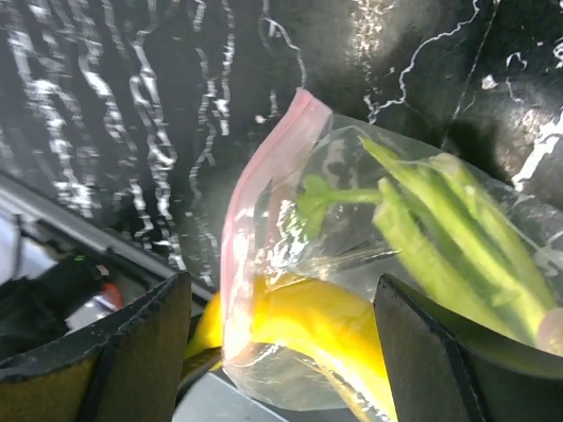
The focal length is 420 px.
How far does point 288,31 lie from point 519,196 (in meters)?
0.15

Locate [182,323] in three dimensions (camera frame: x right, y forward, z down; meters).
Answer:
(-0.032, 0.135, 0.037)

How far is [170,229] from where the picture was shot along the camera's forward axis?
0.40 m

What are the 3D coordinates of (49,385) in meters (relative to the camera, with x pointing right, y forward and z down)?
(-0.034, 0.060, 0.026)

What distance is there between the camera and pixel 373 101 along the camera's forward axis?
0.23 m

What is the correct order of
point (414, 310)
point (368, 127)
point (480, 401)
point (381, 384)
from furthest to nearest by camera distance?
point (368, 127) → point (381, 384) → point (414, 310) → point (480, 401)

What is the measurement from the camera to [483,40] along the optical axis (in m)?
0.19

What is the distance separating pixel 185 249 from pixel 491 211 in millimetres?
279

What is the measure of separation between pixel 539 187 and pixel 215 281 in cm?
29.0

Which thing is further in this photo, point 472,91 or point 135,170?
point 135,170

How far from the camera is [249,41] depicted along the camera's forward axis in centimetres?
24.9

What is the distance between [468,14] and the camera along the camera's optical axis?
0.607 feet

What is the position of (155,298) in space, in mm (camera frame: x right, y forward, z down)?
(-35, 114, 24)

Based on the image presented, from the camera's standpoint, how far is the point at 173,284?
0.421ft

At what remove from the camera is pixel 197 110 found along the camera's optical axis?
0.30 metres

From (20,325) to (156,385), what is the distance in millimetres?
404

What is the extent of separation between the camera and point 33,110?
1.367 ft

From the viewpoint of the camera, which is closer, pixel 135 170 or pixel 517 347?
pixel 517 347

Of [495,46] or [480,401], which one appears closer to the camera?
[480,401]

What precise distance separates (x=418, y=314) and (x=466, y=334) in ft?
0.05

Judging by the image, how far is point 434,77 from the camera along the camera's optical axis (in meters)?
0.20

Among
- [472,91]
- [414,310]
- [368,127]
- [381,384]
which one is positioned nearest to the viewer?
[414,310]

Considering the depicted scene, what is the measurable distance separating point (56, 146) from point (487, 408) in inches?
18.11
